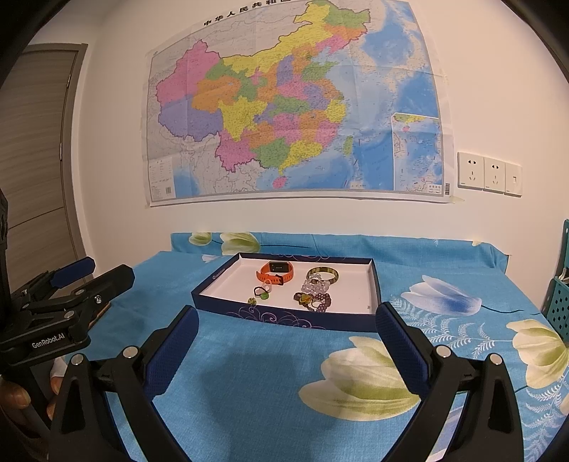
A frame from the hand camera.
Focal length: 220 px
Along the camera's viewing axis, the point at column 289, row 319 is 29.0 cm out.
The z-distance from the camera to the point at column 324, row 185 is 49.8 cm.
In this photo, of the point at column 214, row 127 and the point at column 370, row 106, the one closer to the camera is the point at column 370, row 106.
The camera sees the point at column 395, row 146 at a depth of 41.8 cm.
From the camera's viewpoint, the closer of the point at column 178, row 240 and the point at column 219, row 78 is the point at column 219, row 78.
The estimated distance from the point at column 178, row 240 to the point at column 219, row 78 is 52.0 cm.
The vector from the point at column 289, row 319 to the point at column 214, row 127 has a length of 52.7 cm.
